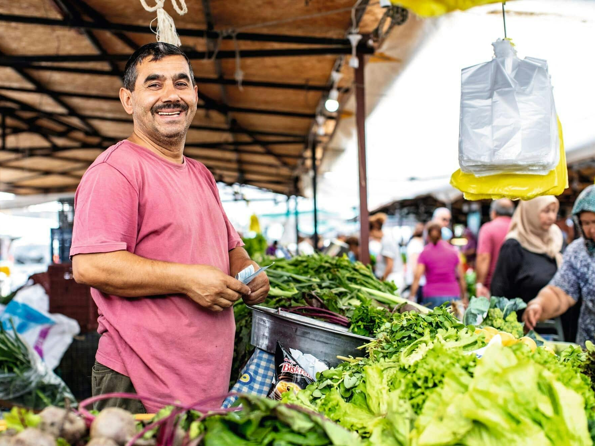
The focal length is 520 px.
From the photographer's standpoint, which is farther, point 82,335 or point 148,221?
point 82,335

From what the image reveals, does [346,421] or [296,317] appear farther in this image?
[296,317]

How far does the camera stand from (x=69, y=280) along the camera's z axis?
551 centimetres

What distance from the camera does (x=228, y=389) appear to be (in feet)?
7.27

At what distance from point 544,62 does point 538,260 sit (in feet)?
8.65

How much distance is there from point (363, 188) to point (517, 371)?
3759 millimetres

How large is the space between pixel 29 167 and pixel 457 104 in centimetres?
1156

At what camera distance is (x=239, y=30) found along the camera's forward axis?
4.47 metres

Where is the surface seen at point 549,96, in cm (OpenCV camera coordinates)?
(105, -53, 215)

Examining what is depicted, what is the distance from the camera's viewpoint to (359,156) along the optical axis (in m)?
4.84

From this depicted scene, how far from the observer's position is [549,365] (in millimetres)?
1380

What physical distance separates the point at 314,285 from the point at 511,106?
5.29ft

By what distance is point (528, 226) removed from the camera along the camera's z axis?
4.44 m

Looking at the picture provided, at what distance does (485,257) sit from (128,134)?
712 centimetres

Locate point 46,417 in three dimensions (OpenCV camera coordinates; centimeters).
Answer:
(-56, 44, 116)

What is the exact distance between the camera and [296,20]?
464cm

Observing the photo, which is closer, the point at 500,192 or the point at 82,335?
the point at 500,192

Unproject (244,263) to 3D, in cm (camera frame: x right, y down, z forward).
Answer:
(-23, 18, 230)

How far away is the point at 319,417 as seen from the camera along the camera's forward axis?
1221 mm

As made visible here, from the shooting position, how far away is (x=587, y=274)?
3.42 meters

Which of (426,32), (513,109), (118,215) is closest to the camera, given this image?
(118,215)

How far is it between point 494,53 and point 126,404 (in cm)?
209

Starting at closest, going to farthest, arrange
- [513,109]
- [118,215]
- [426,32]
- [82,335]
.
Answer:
[118,215] < [513,109] < [426,32] < [82,335]
